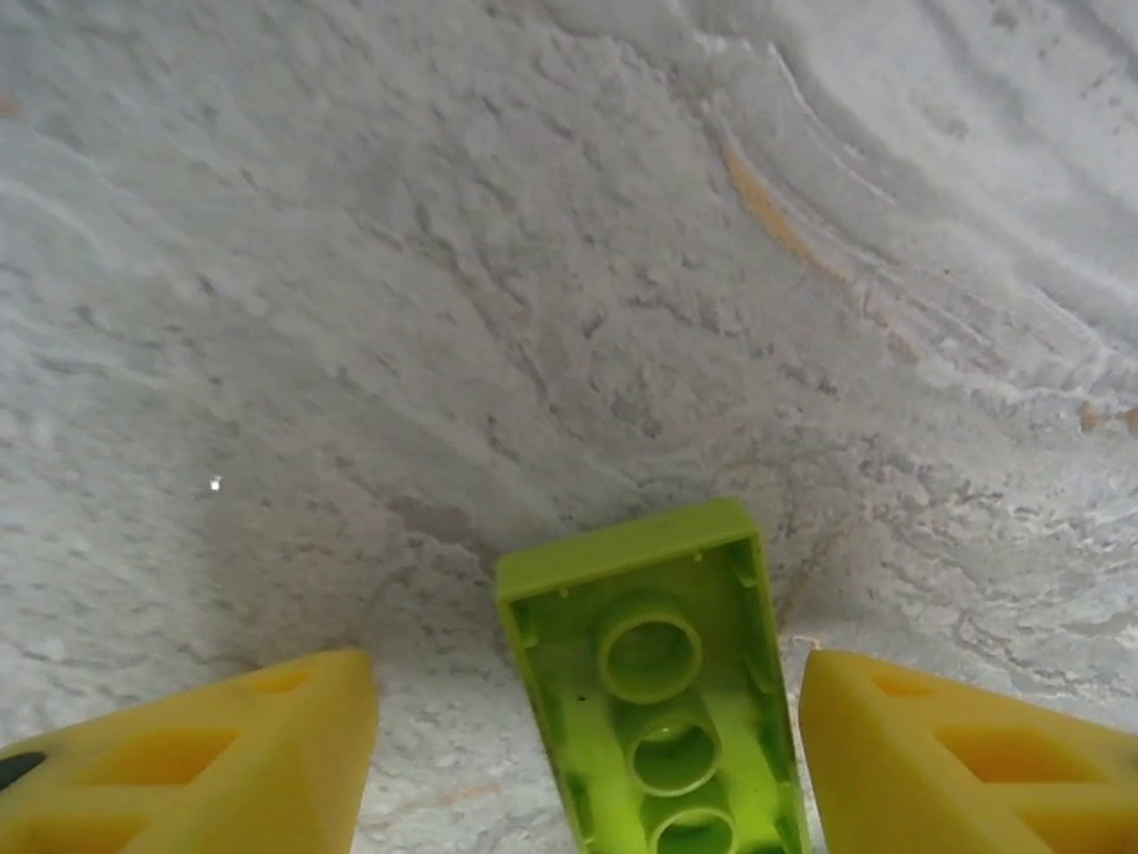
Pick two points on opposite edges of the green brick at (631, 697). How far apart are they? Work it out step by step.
Actual span ≈ 3.1 cm
Opposite edges: (536, 713), (780, 673)
Apparent span = √((780 - 536)² + (713 - 673)²) = 247 px
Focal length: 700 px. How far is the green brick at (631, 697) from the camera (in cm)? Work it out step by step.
Distance = focal length × actual span / apparent span = 700 × 3.1 / 247 = 8.8 cm
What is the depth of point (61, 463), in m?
0.08
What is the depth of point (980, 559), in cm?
10.3
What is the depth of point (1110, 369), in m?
0.10
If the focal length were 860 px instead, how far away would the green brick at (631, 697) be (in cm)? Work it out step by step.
Distance = focal length × actual span / apparent span = 860 × 3.1 / 247 = 10.8 cm
